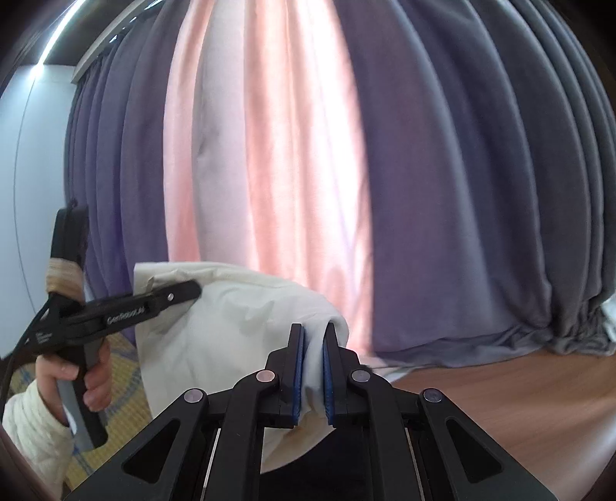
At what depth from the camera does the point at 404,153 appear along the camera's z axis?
0.34 meters

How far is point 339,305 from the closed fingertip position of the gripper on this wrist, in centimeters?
28.7

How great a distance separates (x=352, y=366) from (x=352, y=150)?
0.38 m

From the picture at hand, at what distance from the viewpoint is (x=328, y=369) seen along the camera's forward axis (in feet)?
0.29

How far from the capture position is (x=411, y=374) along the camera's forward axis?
47.6 cm

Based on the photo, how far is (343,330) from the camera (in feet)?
0.41

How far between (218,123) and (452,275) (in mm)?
462

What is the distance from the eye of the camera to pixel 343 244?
37.1cm

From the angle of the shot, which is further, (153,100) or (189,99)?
(153,100)

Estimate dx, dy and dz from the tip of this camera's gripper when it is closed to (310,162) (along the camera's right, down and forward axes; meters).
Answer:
(-0.003, -0.184, 0.193)

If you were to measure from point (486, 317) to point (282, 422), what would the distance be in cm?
49.8

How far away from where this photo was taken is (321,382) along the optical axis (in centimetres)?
9.9

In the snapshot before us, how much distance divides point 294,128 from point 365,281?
31.1 centimetres

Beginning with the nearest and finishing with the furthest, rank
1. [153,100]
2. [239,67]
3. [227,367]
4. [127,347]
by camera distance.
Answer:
[227,367]
[239,67]
[153,100]
[127,347]

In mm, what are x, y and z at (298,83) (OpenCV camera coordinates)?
(-21, -279, 290)

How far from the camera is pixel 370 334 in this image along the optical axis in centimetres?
49.5

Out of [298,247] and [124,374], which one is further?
[124,374]

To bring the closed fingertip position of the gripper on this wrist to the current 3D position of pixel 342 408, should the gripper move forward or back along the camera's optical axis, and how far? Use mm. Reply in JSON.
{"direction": "back", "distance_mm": 63}

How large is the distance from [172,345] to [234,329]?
0.201 feet

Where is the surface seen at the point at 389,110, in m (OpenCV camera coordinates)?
(0.130, -0.261, 0.328)

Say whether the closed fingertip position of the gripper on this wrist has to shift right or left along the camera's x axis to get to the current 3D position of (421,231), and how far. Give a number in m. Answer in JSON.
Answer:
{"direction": "right", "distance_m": 0.183}

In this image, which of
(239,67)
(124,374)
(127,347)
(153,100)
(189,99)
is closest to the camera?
(239,67)

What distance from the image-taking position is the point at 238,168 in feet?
1.14

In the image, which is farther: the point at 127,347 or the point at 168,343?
the point at 127,347

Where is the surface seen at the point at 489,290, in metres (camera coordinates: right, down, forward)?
(0.367, 0.052, 0.393)

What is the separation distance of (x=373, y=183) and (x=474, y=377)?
18.68 inches

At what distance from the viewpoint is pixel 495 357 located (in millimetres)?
410
